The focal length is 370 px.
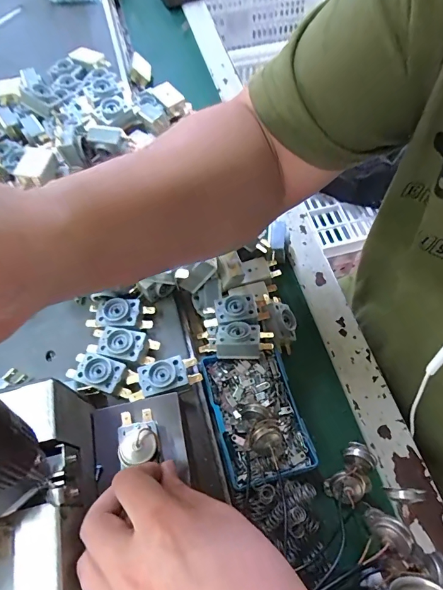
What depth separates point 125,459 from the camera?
9.50 inches

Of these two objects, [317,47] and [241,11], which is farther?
[241,11]

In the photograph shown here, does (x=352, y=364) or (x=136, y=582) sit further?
(x=352, y=364)

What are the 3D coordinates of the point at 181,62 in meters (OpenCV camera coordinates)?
(-0.065, -0.388, 0.696)

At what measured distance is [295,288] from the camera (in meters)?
0.387

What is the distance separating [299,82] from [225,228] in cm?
10.1

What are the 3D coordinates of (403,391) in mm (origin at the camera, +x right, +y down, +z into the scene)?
(171, 92, 330)

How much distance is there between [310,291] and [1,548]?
1.056 ft

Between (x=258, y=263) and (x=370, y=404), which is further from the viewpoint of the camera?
(x=258, y=263)

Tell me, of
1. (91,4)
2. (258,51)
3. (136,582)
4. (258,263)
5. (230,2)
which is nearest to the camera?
(136,582)

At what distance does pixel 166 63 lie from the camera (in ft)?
2.235

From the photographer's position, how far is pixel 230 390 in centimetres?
32.4

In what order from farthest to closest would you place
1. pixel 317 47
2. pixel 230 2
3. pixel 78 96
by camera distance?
1. pixel 230 2
2. pixel 78 96
3. pixel 317 47

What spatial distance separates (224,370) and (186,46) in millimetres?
604

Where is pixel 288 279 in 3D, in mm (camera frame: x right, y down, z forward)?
(71, -13, 395)

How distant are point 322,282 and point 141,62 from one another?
43.4 centimetres

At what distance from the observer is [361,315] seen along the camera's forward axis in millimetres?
408

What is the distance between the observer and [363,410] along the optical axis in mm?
317

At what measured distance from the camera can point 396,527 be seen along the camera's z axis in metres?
0.210

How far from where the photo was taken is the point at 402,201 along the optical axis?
29.1cm

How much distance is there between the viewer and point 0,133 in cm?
46.4

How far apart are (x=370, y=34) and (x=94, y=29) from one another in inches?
25.24

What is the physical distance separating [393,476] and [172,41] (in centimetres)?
71.9
